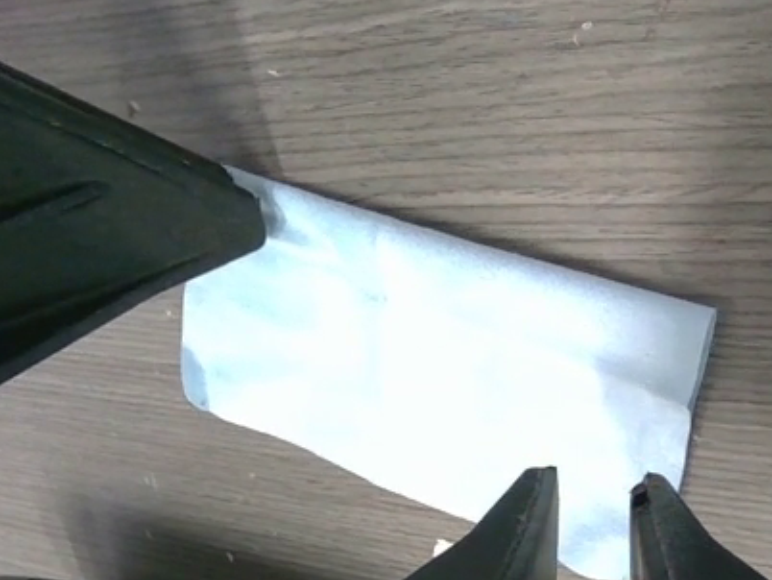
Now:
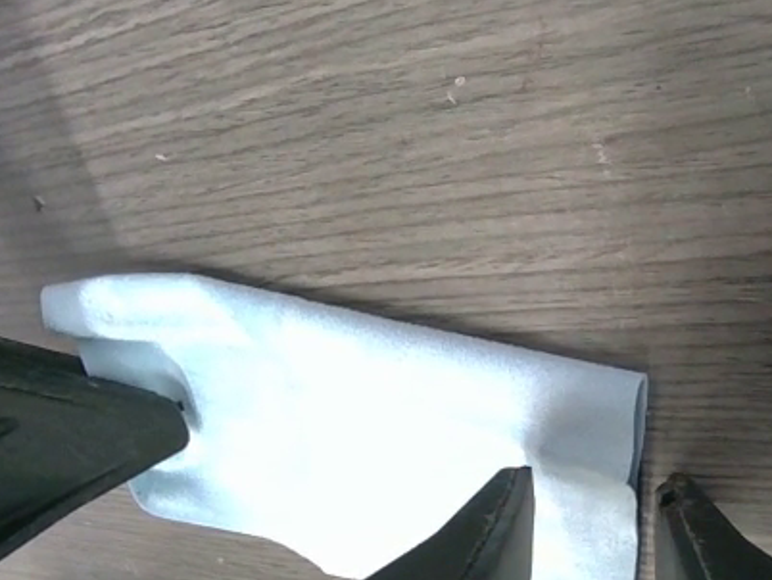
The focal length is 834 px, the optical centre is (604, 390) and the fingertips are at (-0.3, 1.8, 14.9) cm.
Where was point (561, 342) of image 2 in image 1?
[642, 272]
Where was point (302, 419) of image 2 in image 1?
[371, 333]
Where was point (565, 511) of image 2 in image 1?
[622, 434]
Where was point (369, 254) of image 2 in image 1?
[469, 178]
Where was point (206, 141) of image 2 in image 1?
[324, 60]
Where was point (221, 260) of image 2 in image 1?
[317, 175]
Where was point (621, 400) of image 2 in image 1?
[688, 331]
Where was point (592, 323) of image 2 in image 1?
[674, 255]
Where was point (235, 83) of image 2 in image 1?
[365, 9]
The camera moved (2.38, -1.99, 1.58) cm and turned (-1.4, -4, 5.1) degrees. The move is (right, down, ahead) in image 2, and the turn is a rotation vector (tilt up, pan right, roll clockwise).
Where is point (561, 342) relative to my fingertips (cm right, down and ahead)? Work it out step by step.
Match in image 1: (642, 272)
Lens distortion: small
Corrected for the turn = (642, 272) rotated by (1.4, 4, -5.1) degrees = (689, 245)
Shift in x = 689 - 561 = 128 px
Pixels from centre = 689 - 604 = 85 px
Depth = (focal length * move right - pixels from centre * move ahead) / shift = (834 * 2.38 - 85 * 1.58) / 128 = (1984.92 - 134.3) / 128 = 1850.62 / 128 = 14.5 cm
Right of the camera = (x - centre x) * depth / focal length = (561 - 604) * 14.5 / 834 = -0.7 cm
Down from the camera = (y - centre y) * depth / focal length = (342 - 390) * 14.5 / 834 = -0.8 cm
Offset = (right, down, depth) - fingertips = (-0.7, -0.8, 14.5) - (-0.3, 1.8, 14.9) = (-0.4, -2.6, -0.4) cm
Between the fingers? no
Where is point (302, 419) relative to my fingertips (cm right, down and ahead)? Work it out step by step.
Match in image 1: (371, 333)
Lens distortion: small
Corrected for the turn = (371, 333) rotated by (1.4, 4, -5.1) degrees = (427, 332)
Shift in x = 427 - 302 = 125 px
Pixels from centre = 427 - 604 = -177 px
Depth = (focal length * move right - pixels from centre * move ahead) / shift = (834 * 2.38 - (-177) * 1.58) / 125 = (1984.92 - (-279.66)) / 125 = 2264.58 / 125 = 18.1 cm
Right of the camera = (x - centre x) * depth / focal length = (302 - 604) * 18.1 / 834 = -6.6 cm
Down from the camera = (y - centre y) * depth / focal length = (419 - 390) * 18.1 / 834 = 0.6 cm
Offset = (right, down, depth) - fingertips = (-6.6, 0.6, 18.1) - (-0.3, 1.8, 14.9) = (-6.3, -1.2, 3.2) cm
Between the fingers? no
